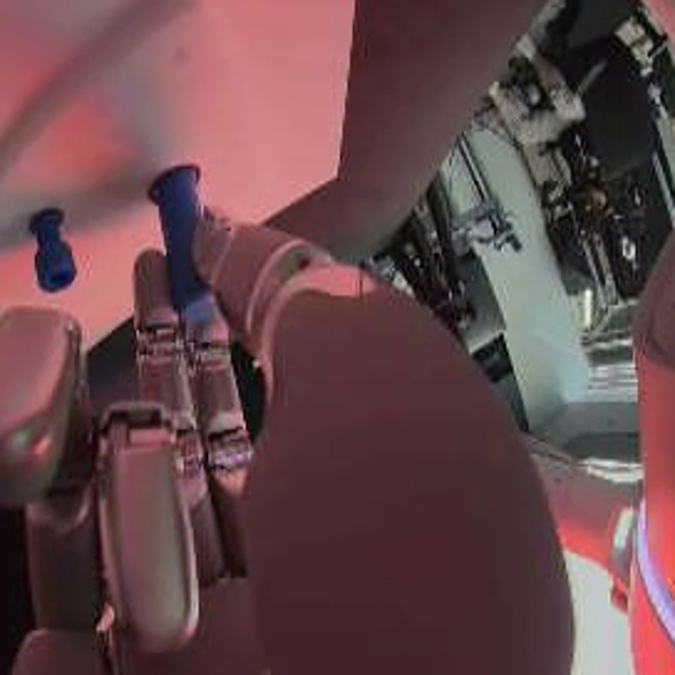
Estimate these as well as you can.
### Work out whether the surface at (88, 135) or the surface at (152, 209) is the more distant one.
surface at (152, 209)

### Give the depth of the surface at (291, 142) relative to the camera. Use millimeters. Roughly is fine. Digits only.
157

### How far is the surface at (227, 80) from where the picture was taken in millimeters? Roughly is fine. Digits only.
97

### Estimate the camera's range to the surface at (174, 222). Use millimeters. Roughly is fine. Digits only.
113

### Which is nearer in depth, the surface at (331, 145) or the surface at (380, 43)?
surface at (380, 43)

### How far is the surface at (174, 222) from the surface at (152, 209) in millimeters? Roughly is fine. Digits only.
23

